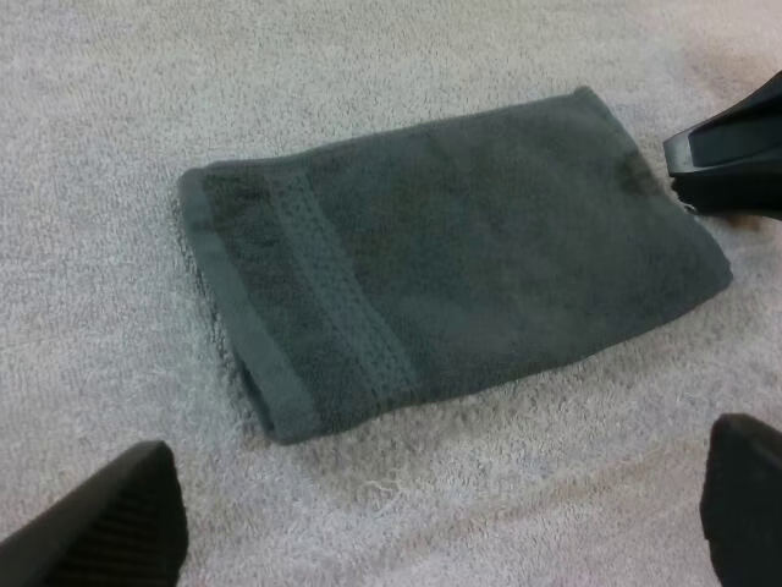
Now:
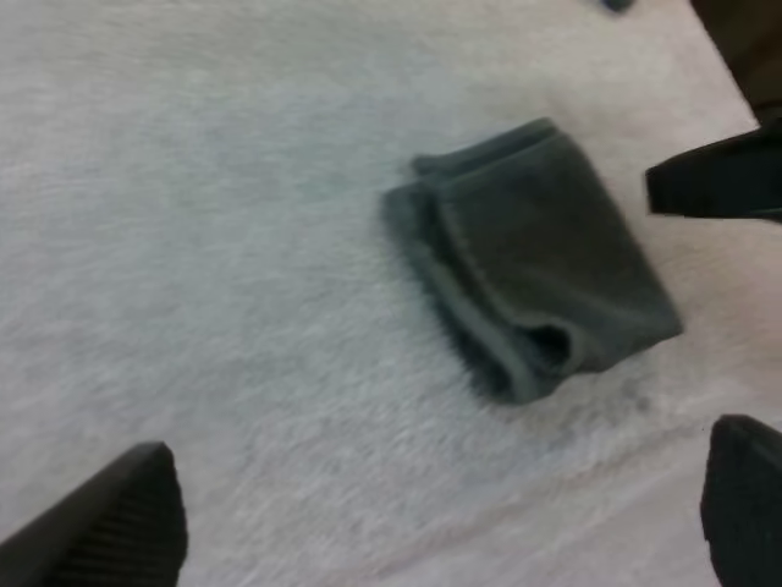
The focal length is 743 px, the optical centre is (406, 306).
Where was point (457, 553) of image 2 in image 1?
[567, 503]
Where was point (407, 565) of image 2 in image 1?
[519, 510]
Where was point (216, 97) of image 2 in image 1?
[341, 75]
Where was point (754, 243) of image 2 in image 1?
out of view
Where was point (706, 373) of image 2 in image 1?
out of view
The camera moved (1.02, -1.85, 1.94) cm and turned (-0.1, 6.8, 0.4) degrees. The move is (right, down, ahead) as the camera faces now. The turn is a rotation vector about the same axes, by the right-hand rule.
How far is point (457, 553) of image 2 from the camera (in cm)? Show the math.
Match in image 1: (567, 503)
Lens distortion: small
Corrected for the turn = (567, 503) rotated by (0.1, -6.8, -0.4) degrees = (478, 497)
Parallax in y = 497 − 553 = -56 px
Pixels from centre = 497 − 306 = 191 px
Depth = (focal length × move down − pixels from centre × move ahead) ÷ parallax = (743 × (-1.85) − 191 × 1.94) ÷ (-56) = (-1374.55 − 370.54) ÷ (-56) = -1745.09 ÷ (-56) = 31.2 cm
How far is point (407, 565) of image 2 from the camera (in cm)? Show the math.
Match in image 1: (519, 510)
Lens distortion: small
Corrected for the turn = (519, 510) rotated by (0.1, -6.8, -0.4) degrees = (431, 506)
Parallax in y = 506 − 565 = -59 px
Pixels from centre = 506 − 306 = 200 px
Depth = (focal length × move down − pixels from centre × move ahead) ÷ parallax = (743 × (-1.85) − 200 × 1.94) ÷ (-59) = (-1374.55 − 388) ÷ (-59) = -1762.55 ÷ (-59) = 29.9 cm
